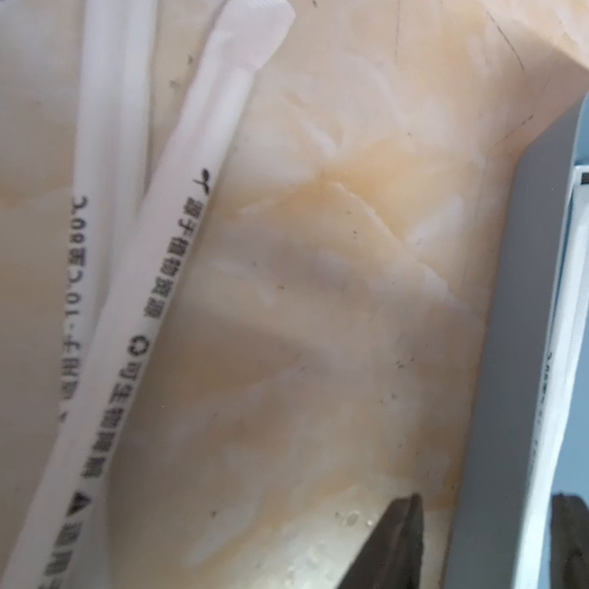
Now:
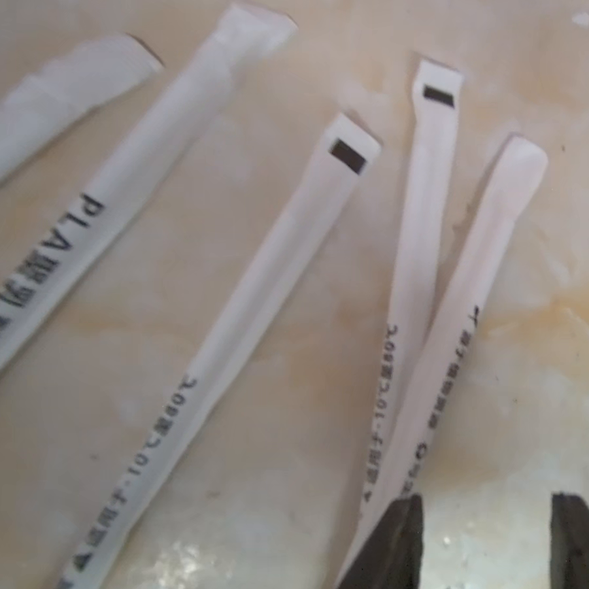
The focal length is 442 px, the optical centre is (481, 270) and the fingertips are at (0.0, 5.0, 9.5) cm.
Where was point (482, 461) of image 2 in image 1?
[246, 360]
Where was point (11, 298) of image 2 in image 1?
out of view
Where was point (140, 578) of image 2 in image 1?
out of view
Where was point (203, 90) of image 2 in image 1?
out of view
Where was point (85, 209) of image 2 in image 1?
out of view
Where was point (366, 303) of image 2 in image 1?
[38, 175]
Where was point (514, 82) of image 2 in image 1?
out of view
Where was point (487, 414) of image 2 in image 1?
[246, 305]
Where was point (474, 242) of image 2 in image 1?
[199, 97]
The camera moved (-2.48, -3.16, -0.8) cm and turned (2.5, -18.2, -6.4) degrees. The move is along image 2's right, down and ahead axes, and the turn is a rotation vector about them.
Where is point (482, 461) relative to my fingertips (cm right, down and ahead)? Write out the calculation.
In image 1: (246, 360)
Lens distortion: small
Corrected for the turn = (246, 360) rotated by (-2.5, 18.2, 6.4) degrees = (395, 353)
Disparity in y = 353 − 461 = -108 px
Pixels from centre = 353 − 270 = 83 px
Depth = (focal length × move down − pixels from centre × move ahead) / disparity = (442 × (-3.16) − 83 × (-0.8)) / (-108) = (-1396.72 − (-66.4)) / (-108) = -1330.32 / (-108) = 12.3 cm
Right of the camera ≈ 0.0 cm
Down from the camera ≈ 5.0 cm
Offset = (right, down, depth) − fingertips = (0.0, 5.0, 12.3) − (0.0, 5.0, 9.5) = (0.0, 0.0, 2.8) cm
Between the fingers? no
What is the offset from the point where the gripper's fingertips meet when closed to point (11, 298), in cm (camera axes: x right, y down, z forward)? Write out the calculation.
In image 1: out of view, so can't triangulate
Depth ≈ 10.0 cm
Right of the camera = (x − centre x) × depth / focal length = (11 − 481) × 10.0 / 442 = -10.6 cm
Down from the camera = (y − centre y) × depth / focal length = (298 − 270) × 10.0 / 442 = 0.6 cm
Offset = (right, down, depth) − fingertips = (-10.6, 0.6, 10.0) − (0.0, 5.0, 9.5) = (-10.6, -4.4, 0.5) cm
Between the fingers? no
